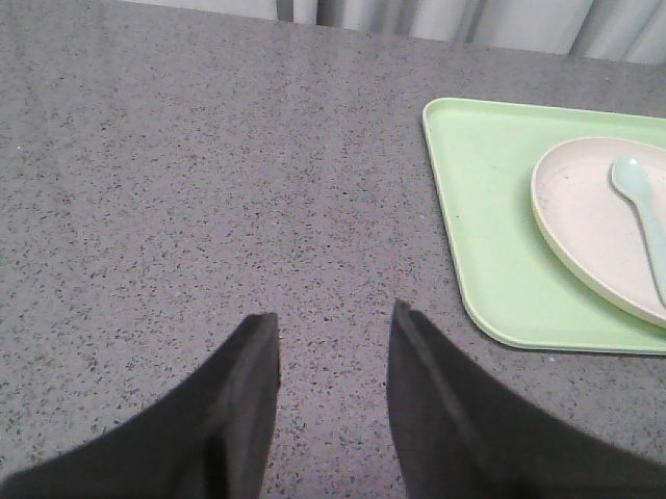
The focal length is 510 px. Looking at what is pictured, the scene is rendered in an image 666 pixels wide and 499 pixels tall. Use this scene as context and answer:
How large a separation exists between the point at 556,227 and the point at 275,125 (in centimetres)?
24.9

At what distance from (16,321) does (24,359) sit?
0.086 feet

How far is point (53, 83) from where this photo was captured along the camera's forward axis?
450mm

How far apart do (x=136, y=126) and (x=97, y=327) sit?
192mm

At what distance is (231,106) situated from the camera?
463 millimetres

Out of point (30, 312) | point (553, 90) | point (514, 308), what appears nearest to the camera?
point (30, 312)

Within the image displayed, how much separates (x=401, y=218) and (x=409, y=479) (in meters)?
0.303

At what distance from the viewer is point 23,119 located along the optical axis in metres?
0.415

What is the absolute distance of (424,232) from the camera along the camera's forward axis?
386 mm

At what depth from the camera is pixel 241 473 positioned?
8.3 centimetres

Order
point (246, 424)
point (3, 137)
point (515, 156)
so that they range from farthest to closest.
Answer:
point (515, 156), point (3, 137), point (246, 424)

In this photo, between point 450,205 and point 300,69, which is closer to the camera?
point 450,205

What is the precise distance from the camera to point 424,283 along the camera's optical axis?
0.353 meters

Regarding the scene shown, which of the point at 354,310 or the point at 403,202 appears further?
the point at 403,202

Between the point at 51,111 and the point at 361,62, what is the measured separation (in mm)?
299

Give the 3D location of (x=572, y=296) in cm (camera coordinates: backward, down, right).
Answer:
(-36.0, 4.9, 16.7)

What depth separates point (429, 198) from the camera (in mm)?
413

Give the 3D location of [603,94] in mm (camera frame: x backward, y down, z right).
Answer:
(-565, -145, 296)

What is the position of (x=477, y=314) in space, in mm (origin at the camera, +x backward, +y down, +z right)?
(-324, 56, 91)

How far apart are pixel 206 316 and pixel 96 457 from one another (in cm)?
25.8

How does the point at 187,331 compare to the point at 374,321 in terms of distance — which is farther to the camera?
the point at 374,321

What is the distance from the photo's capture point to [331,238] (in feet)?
1.216

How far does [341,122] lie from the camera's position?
0.469 m
